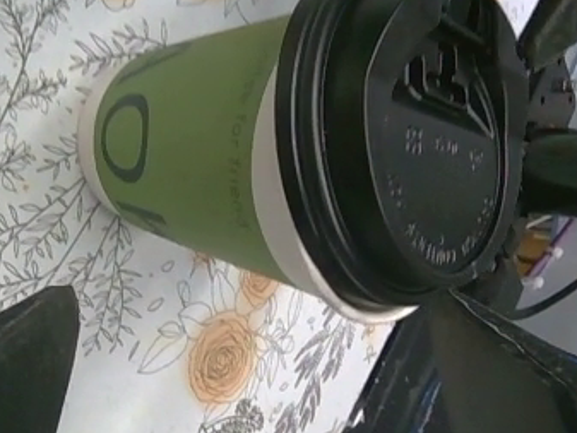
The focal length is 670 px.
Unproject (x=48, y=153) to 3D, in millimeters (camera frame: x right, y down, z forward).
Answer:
(-79, -21, 219)

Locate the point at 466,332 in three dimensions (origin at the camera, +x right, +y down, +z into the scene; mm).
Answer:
(33, 22, 127)

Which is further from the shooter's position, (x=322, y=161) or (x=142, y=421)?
(x=142, y=421)

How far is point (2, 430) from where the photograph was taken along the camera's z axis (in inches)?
4.17

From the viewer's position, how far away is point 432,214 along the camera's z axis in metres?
0.158

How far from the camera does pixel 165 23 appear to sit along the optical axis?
9.76 inches

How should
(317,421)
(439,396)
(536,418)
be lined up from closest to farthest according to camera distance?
1. (536,418)
2. (317,421)
3. (439,396)

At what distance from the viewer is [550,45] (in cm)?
16.6

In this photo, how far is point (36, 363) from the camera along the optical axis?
12.2 cm

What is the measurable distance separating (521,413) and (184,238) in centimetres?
11.9

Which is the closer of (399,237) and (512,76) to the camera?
(399,237)

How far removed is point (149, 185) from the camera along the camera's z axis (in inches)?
7.60

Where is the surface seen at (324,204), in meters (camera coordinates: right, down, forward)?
(0.007, -0.002, 0.141)

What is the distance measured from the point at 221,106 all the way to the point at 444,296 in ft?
0.228

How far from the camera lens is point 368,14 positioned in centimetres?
14.5

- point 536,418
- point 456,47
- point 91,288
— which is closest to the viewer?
point 536,418

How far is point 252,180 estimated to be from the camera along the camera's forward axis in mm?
152

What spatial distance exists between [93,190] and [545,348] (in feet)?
0.543

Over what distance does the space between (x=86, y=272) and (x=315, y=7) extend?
0.443 ft

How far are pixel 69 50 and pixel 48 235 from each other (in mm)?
62

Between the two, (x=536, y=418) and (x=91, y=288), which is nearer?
(x=536, y=418)

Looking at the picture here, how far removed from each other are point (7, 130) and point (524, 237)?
0.427 m

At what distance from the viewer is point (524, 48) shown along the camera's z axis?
16.8 centimetres
